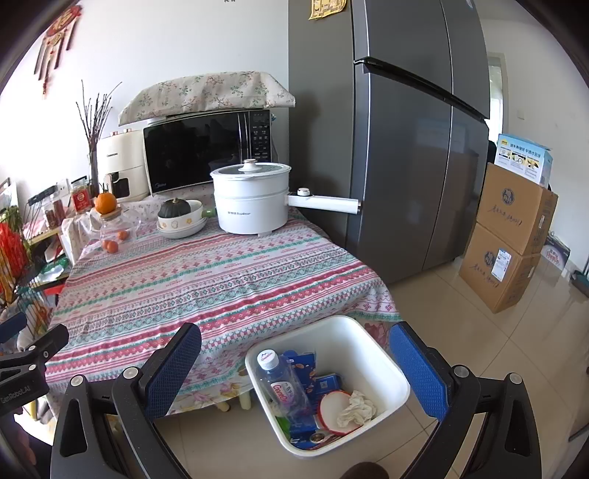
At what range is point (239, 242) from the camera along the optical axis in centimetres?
60.3

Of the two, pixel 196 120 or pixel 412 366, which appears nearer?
pixel 412 366

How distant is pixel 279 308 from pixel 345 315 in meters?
0.138

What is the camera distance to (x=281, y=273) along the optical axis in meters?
0.482

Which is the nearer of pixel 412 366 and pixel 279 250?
pixel 412 366

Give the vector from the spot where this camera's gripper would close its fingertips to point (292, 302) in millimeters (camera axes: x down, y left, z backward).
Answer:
(41, 8, -273)

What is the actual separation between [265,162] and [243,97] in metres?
0.257

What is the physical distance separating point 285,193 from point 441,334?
72.7 centimetres

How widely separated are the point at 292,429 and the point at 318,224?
29.15 inches

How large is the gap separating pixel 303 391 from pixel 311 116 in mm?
885

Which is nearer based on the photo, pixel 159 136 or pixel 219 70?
pixel 159 136

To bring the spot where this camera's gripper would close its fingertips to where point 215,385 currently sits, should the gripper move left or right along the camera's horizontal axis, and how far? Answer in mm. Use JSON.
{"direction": "left", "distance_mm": 151}

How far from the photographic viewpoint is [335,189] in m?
0.740

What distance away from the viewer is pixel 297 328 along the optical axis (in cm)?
40.7

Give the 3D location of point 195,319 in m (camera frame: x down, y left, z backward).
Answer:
(0.105, 0.176, -0.360)

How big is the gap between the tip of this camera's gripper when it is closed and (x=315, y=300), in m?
0.281

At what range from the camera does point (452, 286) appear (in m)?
0.897

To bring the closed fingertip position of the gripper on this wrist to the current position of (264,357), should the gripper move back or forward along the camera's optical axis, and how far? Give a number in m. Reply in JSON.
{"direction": "forward", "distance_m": 0.198}

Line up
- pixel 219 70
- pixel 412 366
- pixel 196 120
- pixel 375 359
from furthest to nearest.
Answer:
1. pixel 219 70
2. pixel 196 120
3. pixel 375 359
4. pixel 412 366

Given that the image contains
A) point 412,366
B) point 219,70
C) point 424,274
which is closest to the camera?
point 412,366

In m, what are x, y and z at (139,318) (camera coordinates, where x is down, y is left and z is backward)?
(0.114, 0.303, -0.352)

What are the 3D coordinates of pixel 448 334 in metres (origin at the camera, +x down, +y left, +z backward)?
(0.279, -0.564, -0.668)

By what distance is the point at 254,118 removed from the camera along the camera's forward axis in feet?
2.168

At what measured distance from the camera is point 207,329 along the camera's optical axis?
34.1cm

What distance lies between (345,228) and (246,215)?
0.333m

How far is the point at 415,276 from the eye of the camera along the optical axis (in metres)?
0.958

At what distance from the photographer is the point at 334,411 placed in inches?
15.33
